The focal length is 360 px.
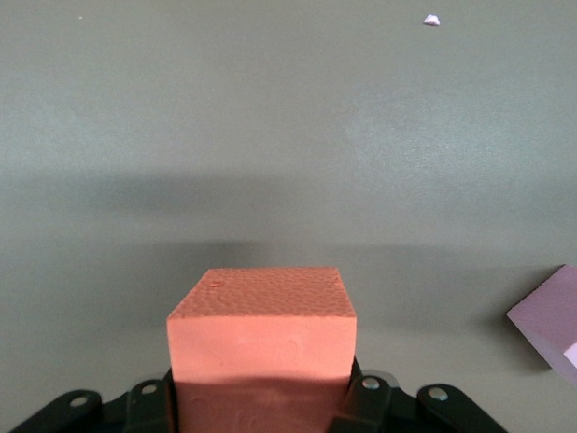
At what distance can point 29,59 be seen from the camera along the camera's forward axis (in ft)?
0.862

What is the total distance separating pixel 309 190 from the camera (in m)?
0.267

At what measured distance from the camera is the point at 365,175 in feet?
0.866

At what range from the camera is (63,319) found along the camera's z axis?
0.290m

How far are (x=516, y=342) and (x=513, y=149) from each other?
14.9 cm

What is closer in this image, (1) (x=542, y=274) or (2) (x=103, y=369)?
(1) (x=542, y=274)

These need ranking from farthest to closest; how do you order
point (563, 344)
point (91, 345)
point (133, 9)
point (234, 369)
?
point (91, 345) > point (133, 9) > point (563, 344) > point (234, 369)

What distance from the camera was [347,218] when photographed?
26.9 cm

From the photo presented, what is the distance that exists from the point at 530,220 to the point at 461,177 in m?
0.062

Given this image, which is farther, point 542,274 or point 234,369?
point 542,274

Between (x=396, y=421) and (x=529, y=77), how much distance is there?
25.6 cm

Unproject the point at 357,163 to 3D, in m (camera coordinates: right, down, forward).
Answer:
(0.050, -0.038, 0.263)

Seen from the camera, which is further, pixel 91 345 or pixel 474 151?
pixel 91 345

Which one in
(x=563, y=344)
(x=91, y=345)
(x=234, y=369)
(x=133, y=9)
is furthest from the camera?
(x=91, y=345)

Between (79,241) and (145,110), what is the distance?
0.113m

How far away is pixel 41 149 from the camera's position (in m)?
0.271

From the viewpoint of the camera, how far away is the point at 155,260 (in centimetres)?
28.0

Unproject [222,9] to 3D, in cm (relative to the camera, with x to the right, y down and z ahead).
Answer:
(-4.6, -14.5, 25.3)

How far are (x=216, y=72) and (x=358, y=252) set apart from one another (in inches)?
6.59

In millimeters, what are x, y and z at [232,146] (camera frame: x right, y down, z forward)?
(-40, -52, 265)

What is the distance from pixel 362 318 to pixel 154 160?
19.8 cm

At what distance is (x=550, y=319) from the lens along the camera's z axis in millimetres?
241

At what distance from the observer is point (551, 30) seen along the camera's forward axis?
245 mm
